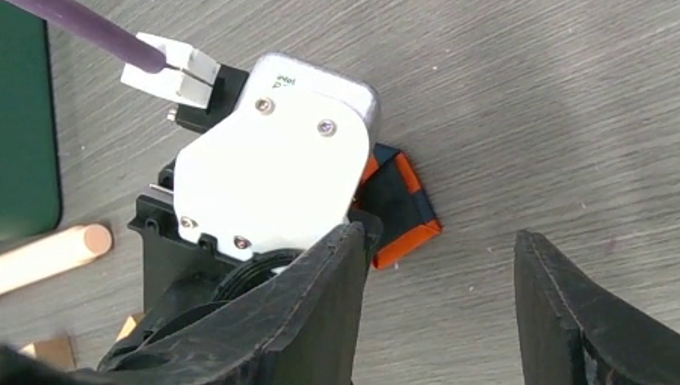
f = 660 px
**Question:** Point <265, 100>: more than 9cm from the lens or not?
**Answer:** Yes.

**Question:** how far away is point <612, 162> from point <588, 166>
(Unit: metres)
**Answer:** Around 0.012m.

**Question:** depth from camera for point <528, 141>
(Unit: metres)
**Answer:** Around 0.315m.

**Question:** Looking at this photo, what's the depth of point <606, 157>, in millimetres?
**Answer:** Around 289mm.

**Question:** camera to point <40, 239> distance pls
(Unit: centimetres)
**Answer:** Around 63.2cm.

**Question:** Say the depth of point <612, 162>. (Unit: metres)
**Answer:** Around 0.287m.

